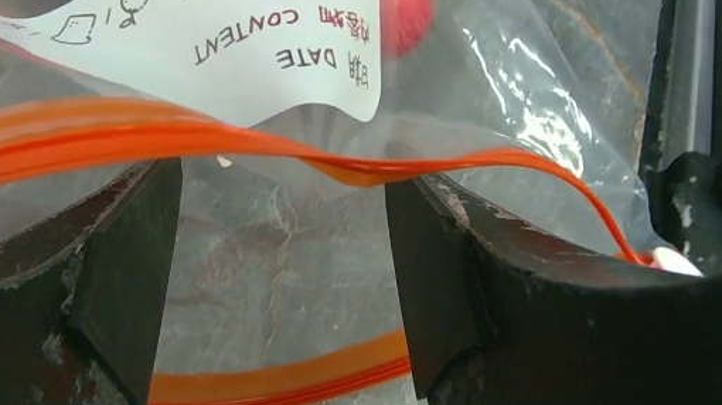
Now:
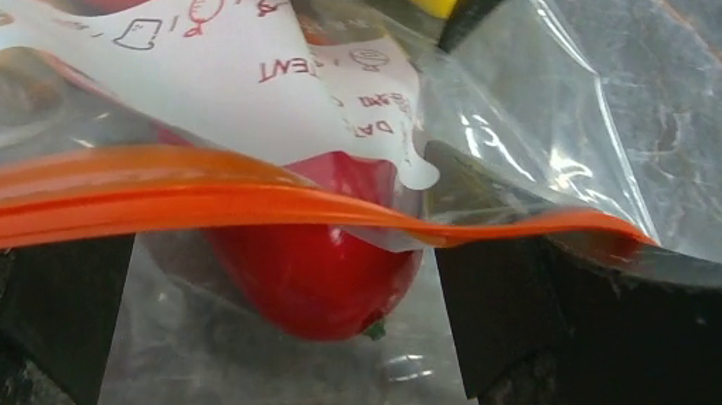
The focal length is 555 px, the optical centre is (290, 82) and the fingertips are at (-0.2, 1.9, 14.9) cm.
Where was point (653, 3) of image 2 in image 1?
[572, 18]
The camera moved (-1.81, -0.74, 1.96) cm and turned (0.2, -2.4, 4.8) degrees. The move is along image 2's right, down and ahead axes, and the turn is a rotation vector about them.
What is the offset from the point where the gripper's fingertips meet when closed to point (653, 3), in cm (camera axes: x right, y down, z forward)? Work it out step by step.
In image 1: (572, 18)
Lens distortion: small
With the camera's turn undone = (572, 18) rotated by (-0.2, 2.4, -4.8) degrees = (595, -6)
Disparity in x = 595 - 653 = -58 px
Pixels from centre = 595 - 290 = 305 px
Depth = (focal length * move right - pixels from centre * move ahead) / disparity = (555 * (-1.81) - 305 * 1.96) / (-58) = (-1004.55 - 597.8) / (-58) = -1602.35 / (-58) = 27.6 cm
Right of the camera ~ 18.3 cm
Down from the camera ~ -4.0 cm
Offset = (right, down, depth) - fingertips = (18.3, -4.0, 27.6) - (-0.2, 1.9, 14.9) = (18.5, -5.9, 12.7) cm
Would closing now pinch that exact spot? no
